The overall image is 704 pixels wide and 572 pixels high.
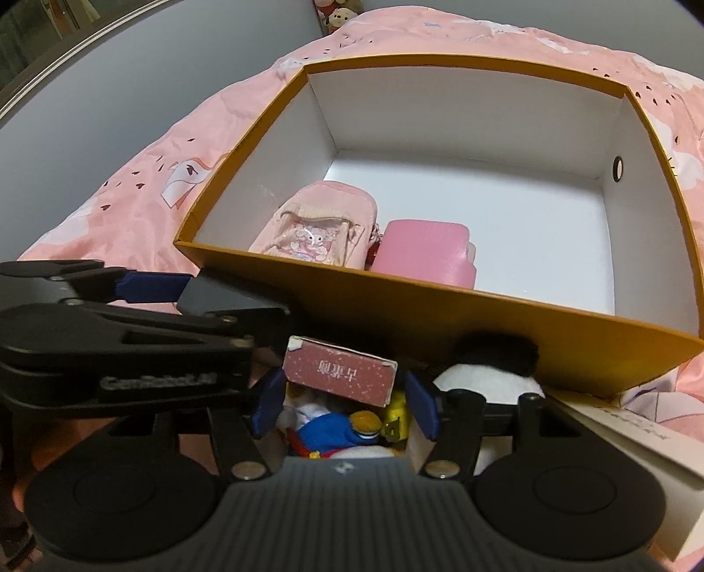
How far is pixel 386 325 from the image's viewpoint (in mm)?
176

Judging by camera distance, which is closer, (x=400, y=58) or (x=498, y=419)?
(x=498, y=419)

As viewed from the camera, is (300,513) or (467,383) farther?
(467,383)

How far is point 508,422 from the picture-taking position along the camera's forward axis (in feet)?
0.263

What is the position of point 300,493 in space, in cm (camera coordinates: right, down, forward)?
(-0.7, 3.5, 5.0)

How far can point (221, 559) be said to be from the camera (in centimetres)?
3.4

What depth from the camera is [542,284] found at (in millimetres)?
220

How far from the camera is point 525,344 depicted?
134mm

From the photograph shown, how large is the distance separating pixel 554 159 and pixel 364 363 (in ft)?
0.909

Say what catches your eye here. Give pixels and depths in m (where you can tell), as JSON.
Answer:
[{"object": "blue-and-white plush", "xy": [334, 431]}, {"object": "black-and-white plush", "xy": [492, 365], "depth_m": 0.133}, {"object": "white carton", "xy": [637, 440]}, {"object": "small red carton", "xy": [339, 374]}]

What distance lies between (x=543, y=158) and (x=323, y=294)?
25.9 centimetres

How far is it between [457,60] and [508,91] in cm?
5.3

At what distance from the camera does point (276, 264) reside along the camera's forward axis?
0.512 ft

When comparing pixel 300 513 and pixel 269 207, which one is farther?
pixel 269 207

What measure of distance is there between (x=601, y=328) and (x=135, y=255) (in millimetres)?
380

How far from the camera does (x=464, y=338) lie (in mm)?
156

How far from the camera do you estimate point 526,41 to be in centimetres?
33.3

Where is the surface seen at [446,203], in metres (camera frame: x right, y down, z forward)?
(0.095, -0.083, 0.278)
